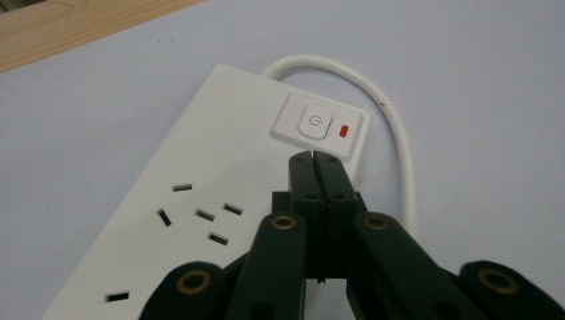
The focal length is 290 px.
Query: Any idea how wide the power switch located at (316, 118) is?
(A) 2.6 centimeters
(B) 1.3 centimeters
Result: (B) 1.3 centimeters
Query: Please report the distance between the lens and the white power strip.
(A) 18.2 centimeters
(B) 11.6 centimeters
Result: (B) 11.6 centimeters
